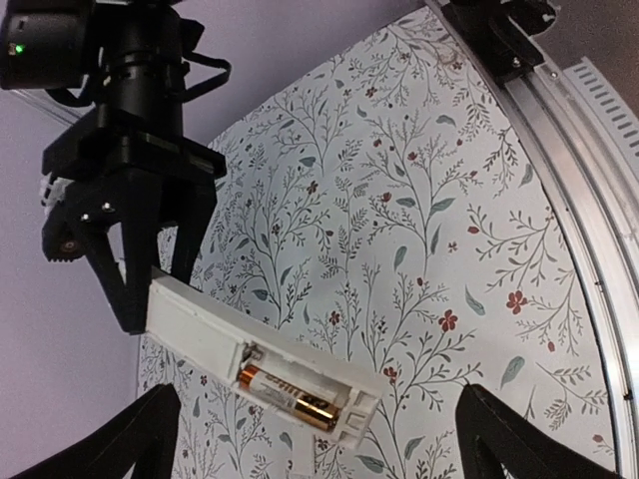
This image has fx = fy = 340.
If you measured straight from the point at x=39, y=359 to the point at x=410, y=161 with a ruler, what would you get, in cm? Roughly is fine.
They're about 68 cm apart.
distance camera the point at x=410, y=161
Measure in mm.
368 mm or so.
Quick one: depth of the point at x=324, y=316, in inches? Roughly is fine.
The depth is 14 in.
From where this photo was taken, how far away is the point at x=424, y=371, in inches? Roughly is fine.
Depth: 11 in.
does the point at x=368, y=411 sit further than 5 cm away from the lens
Yes.
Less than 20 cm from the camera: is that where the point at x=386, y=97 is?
No.
